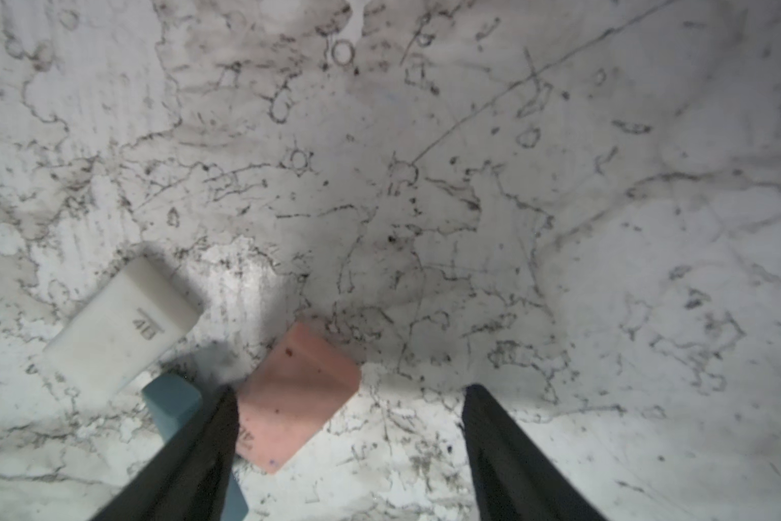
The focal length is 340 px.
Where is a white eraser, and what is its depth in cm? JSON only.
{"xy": [137, 318], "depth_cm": 9.9}
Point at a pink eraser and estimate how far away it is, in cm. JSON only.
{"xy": [303, 381], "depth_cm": 10.0}
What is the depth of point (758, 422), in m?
0.10
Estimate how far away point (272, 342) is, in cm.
10.9
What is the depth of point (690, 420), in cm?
10.2
